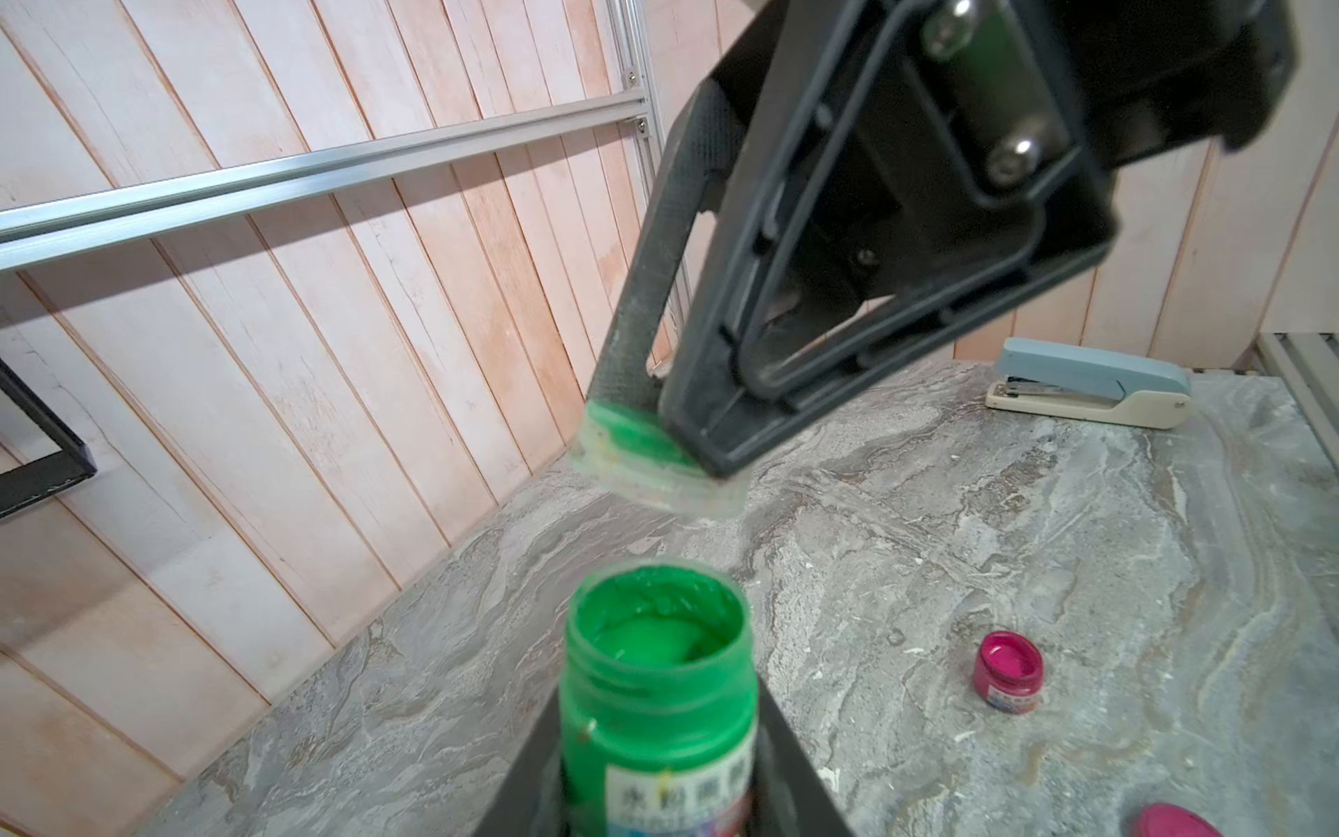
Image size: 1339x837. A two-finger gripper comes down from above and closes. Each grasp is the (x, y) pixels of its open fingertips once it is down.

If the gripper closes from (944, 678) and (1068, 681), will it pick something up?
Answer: Yes

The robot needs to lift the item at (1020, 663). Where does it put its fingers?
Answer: [[955, 659], [1061, 706]]

